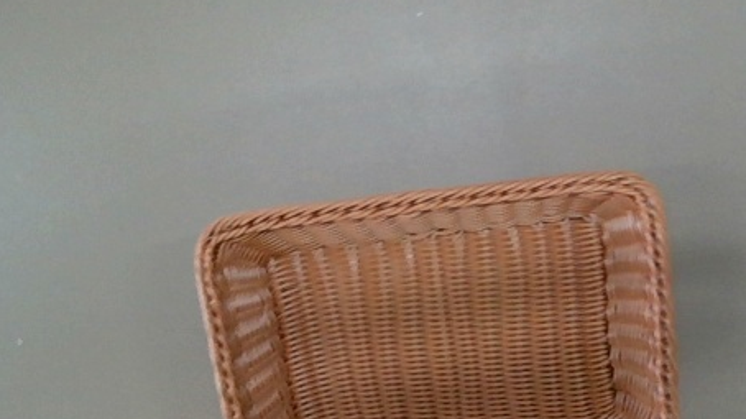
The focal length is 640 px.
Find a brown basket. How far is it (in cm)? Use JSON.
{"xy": [464, 344], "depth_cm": 53.2}
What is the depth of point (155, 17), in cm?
49.2
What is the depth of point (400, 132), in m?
0.505
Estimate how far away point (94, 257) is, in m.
0.526
